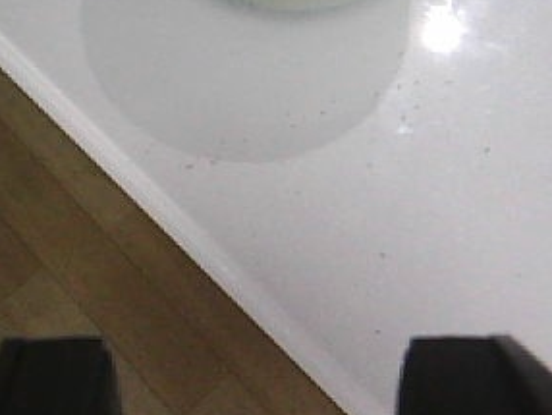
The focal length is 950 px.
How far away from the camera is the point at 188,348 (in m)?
1.12

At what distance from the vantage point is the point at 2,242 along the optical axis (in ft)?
3.81

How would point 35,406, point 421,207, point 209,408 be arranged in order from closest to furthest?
point 35,406 < point 421,207 < point 209,408

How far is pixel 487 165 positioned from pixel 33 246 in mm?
876

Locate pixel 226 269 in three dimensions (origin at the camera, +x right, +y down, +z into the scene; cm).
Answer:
(-1.8, 2.3, 35.3)

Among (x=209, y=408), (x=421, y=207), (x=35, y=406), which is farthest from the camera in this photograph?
(x=209, y=408)

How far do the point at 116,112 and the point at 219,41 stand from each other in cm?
5.2

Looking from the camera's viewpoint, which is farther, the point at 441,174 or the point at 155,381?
the point at 155,381

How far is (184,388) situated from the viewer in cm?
110.7

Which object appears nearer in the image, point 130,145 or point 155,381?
point 130,145

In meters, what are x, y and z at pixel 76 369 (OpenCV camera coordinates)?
(-0.021, 0.017, 0.101)

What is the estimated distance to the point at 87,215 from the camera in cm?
117.4

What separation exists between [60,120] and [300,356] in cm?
13.1

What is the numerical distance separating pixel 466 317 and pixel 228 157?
0.350ft

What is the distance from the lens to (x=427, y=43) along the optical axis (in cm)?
39.0

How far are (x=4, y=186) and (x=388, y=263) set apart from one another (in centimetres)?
91.5

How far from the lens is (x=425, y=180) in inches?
14.54

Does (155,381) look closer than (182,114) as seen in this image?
No

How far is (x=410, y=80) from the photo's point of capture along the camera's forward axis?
1.261 ft

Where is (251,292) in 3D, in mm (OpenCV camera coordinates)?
(-9, 31, 351)

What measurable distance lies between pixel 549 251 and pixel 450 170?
4.7cm

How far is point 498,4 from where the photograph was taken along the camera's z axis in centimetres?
40.0

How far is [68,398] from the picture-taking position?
0.10 metres
